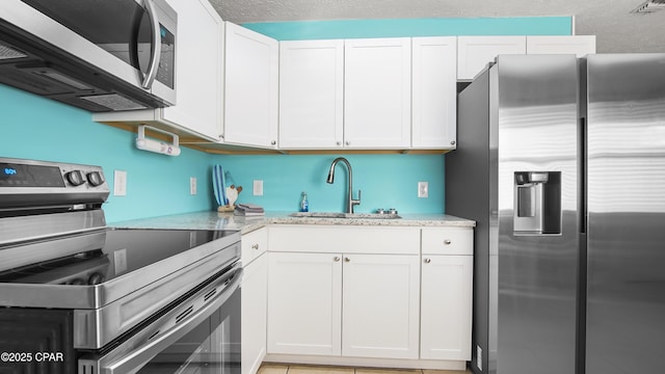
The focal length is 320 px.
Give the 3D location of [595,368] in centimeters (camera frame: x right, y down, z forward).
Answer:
(133, 92, 160)

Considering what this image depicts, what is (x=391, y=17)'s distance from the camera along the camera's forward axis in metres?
2.43

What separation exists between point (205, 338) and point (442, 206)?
1.98m

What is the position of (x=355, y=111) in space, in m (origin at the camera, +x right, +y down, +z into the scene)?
(0.16, -0.53, 2.22)

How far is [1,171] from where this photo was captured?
2.88 ft

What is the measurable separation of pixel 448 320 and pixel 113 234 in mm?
1766

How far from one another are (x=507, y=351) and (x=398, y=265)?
2.23ft

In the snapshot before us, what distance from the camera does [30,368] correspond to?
1.75 ft

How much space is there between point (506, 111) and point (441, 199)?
0.98m

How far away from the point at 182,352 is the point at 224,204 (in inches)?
65.3

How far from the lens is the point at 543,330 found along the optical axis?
1.60m

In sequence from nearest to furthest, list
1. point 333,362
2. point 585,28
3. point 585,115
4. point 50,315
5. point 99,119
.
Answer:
point 50,315, point 99,119, point 585,115, point 333,362, point 585,28

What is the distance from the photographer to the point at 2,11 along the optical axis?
64cm

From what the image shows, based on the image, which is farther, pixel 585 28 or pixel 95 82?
pixel 585 28

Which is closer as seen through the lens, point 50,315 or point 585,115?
point 50,315

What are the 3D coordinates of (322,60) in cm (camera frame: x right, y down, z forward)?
(-7, -89, 223)

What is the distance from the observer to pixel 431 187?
2.46 meters

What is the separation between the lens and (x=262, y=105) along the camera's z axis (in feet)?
7.15

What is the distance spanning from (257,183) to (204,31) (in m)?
1.18

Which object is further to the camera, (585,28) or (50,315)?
(585,28)

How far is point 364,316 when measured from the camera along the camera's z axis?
75.4 inches

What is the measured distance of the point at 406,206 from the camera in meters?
2.48

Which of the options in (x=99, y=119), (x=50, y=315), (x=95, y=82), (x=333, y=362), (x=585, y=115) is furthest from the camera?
(x=333, y=362)
